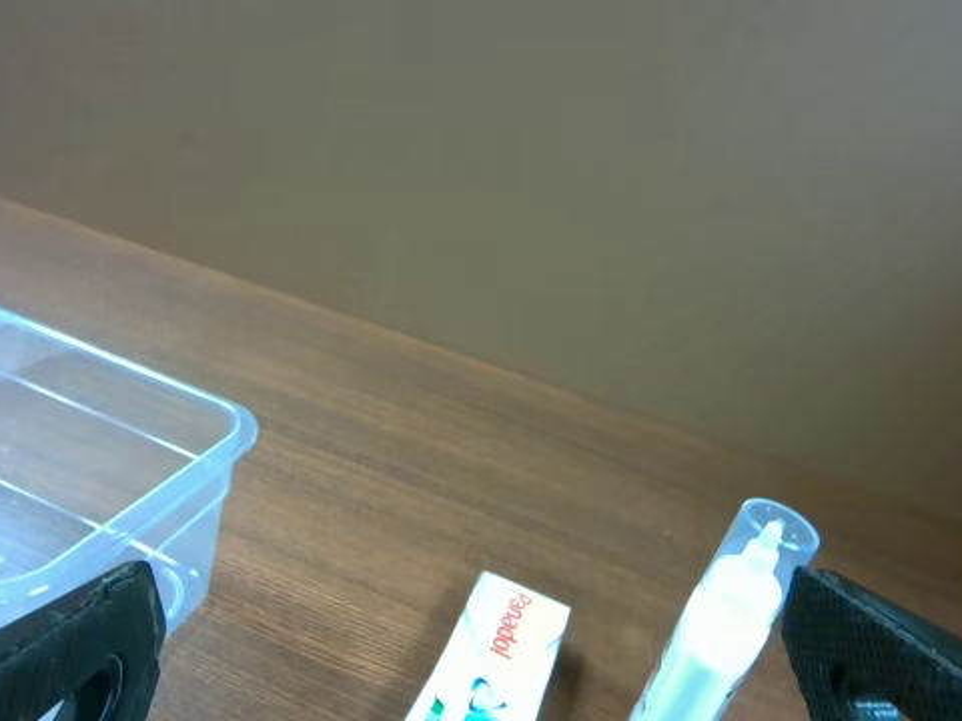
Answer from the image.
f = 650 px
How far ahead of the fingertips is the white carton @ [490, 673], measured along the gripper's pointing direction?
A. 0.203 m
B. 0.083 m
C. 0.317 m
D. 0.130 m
D. 0.130 m
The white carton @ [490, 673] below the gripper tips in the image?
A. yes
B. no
A. yes
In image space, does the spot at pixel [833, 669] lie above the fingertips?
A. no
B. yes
A. no
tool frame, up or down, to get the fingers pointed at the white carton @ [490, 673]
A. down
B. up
A. down
